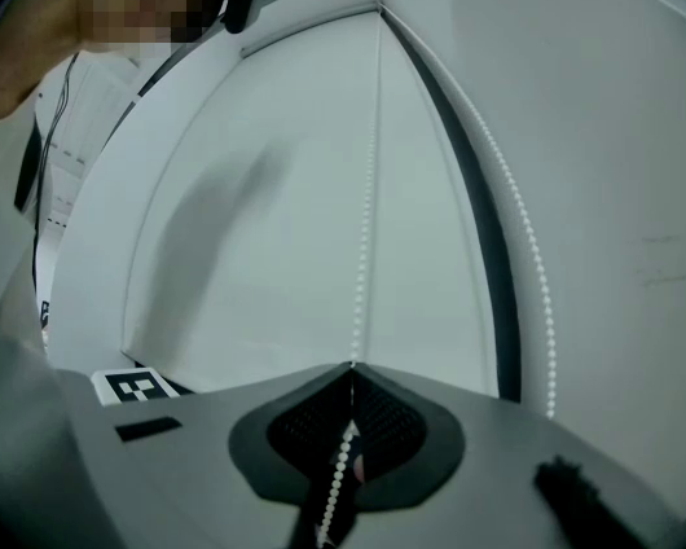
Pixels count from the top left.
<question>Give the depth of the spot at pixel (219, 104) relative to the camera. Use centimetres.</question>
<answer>47.2 cm</answer>
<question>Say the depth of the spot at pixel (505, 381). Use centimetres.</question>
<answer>14.6 cm</answer>
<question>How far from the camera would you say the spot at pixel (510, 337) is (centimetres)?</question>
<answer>15.5 cm</answer>
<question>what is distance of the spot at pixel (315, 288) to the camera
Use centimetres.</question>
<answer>21.6 cm</answer>
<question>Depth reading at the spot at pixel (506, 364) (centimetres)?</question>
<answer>15.0 cm</answer>
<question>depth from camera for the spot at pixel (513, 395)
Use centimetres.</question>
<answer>13.9 cm</answer>
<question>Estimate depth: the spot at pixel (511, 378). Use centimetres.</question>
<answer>14.4 cm</answer>
